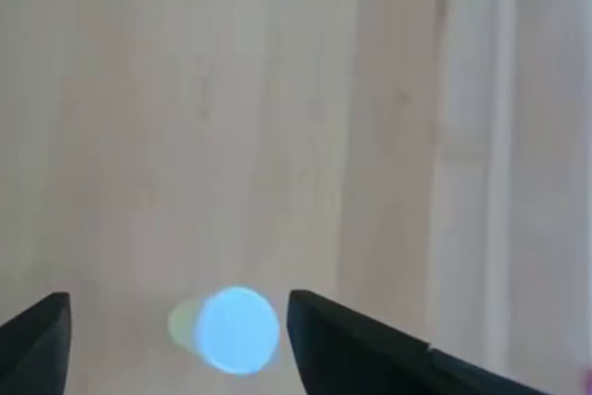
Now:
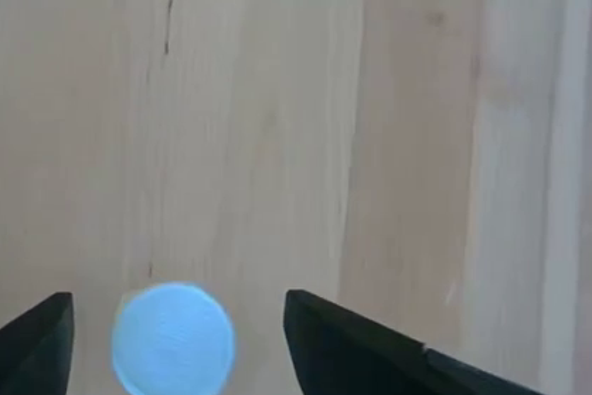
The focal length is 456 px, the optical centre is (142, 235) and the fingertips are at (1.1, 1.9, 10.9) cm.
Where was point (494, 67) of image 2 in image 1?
[446, 130]
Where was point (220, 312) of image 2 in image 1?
[269, 308]
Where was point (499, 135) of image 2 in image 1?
[451, 181]
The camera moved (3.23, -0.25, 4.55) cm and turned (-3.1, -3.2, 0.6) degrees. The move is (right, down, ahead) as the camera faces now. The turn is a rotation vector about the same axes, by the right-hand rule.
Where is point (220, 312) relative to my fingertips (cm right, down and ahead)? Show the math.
In image 1: (269, 308)
Lens distortion: small
With the camera's turn undone = (269, 308) rotated by (3.1, 3.2, -0.6) degrees = (297, 282)
Parallax in x = 297 − 220 = 77 px
Pixels from centre = 297 − 142 = 155 px
Depth = (focal length × move right − pixels from centre × move ahead) ÷ parallax = (456 × 3.23 − 155 × 4.55) ÷ 77 = (1472.88 − 705.25) ÷ 77 = 767.63 ÷ 77 = 10.0 cm
Right of the camera = (x − centre x) × depth ÷ focal length = (220 − 142) × 10.0 ÷ 456 = 1.7 cm
Down from the camera = (y − centre y) × depth ÷ focal length = (312 − 235) × 10.0 ÷ 456 = 1.7 cm
Offset = (right, down, depth) − fingertips = (1.7, 1.7, 10.0) − (1.1, 1.9, 10.9) = (0.6, -0.2, -0.9) cm
If I closed now, would that point be between the fingertips? yes
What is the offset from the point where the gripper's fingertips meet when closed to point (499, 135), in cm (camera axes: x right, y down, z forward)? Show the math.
In image 1: (451, 181)
Lens distortion: small, but the shift is too small to rely on once the turn is undone
Depth ≈ 17.2 cm
Right of the camera ≈ 13.7 cm
Down from the camera ≈ -3.9 cm
Offset = (right, down, depth) − fingertips = (13.7, -3.9, 17.2) − (1.1, 1.9, 10.9) = (12.6, -5.8, 6.3) cm
If I closed now, would that point be between the fingertips? no
